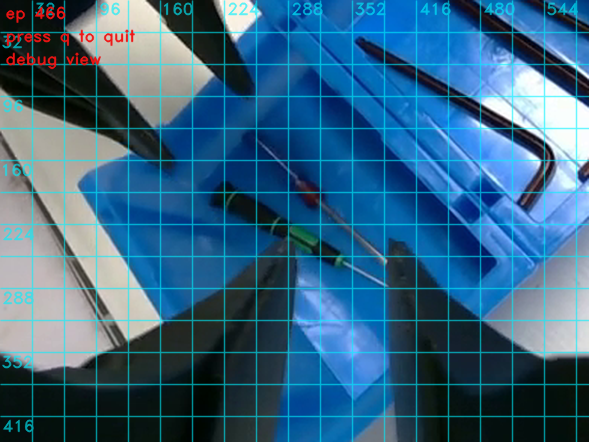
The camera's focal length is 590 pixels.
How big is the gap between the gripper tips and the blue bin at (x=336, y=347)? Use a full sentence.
Distance from the claw tips to the blue bin at (x=336, y=347) is estimated at 9.3 in.

